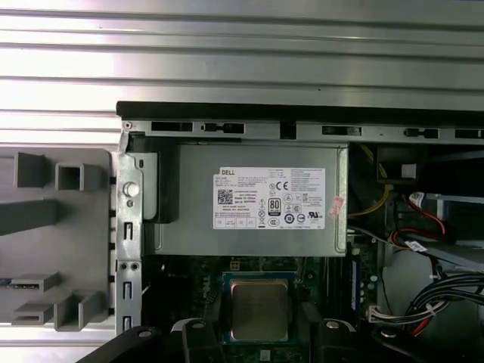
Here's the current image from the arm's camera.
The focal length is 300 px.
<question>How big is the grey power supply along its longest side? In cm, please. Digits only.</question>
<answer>11.5</answer>
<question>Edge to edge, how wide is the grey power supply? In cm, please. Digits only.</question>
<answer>7.7</answer>
